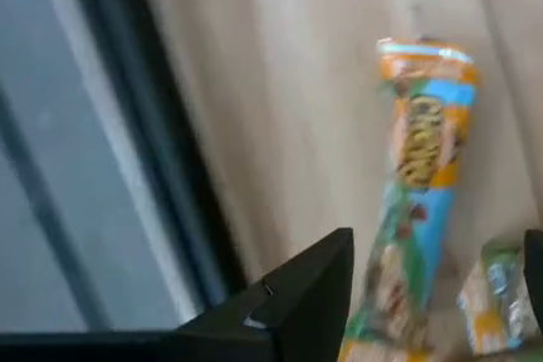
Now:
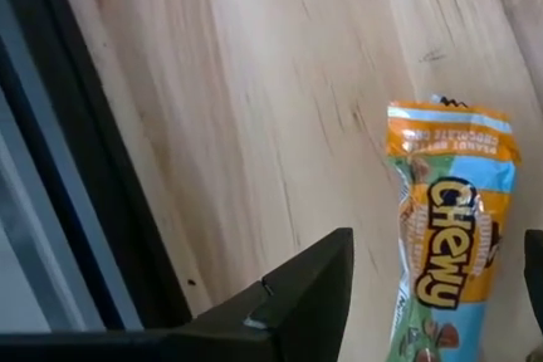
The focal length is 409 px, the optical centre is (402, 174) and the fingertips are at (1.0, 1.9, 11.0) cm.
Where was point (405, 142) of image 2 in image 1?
[392, 70]
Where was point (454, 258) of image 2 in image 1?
[427, 152]
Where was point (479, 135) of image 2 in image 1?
[448, 65]
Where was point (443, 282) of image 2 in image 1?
[417, 170]
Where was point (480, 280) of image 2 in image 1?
[446, 172]
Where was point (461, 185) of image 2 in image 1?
[433, 99]
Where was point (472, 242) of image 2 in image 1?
[441, 142]
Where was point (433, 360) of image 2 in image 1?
[408, 231]
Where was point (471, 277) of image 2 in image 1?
[439, 168]
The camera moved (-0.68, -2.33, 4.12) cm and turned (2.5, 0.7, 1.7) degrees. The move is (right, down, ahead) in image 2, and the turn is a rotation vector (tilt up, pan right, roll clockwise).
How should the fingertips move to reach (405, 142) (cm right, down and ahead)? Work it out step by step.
Match in image 1: (392, 70)
Lens distortion: small
Without the rotation = (392, 70) rotated by (-2.5, -0.7, -1.7) degrees = (384, 89)
Shift in y = 89 - 142 = -53 px
Pixels from centre = 89 - 174 = -85 px
Depth = (focal length * move down - pixels from centre * move ahead) / shift = (409 * (-2.33) - (-85) * 4.12) / (-53) = (-952.97 - (-350.2)) / (-53) = -602.77 / (-53) = 11.4 cm
Right of the camera = (x - centre x) * depth / focal length = (405 - 402) * 11.4 / 409 = 0.1 cm
Down from the camera = (y - centre y) * depth / focal length = (142 - 174) * 11.4 / 409 = -0.9 cm
From the fingertips = (right, down, depth) - fingertips = (0.1, -0.9, 11.4) - (1.0, 1.9, 11.0) = (-0.9, -2.8, 0.4) cm
If I closed now, would that point be between the fingertips? no
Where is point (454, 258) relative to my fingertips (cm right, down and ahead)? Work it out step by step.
Match in image 1: (427, 152)
Lens distortion: small
Without the rotation = (427, 152) rotated by (-2.5, -0.7, -1.7) degrees = (422, 169)
Shift in y = 169 - 258 = -89 px
Pixels from centre = 169 - 174 = -5 px
Depth = (focal length * move down - pixels from centre * move ahead) / shift = (409 * (-2.33) - (-5) * 4.12) / (-89) = (-952.97 - (-20.6)) / (-89) = -932.37 / (-89) = 10.5 cm
Right of the camera = (x - centre x) * depth / focal length = (454 - 402) * 10.5 / 409 = 1.3 cm
Down from the camera = (y - centre y) * depth / focal length = (258 - 174) * 10.5 / 409 = 2.2 cm
From the fingertips = (right, down, depth) - fingertips = (1.3, 2.2, 10.5) - (1.0, 1.9, 11.0) = (0.3, 0.3, -0.5) cm
If I closed now, would that point be between the fingertips? yes
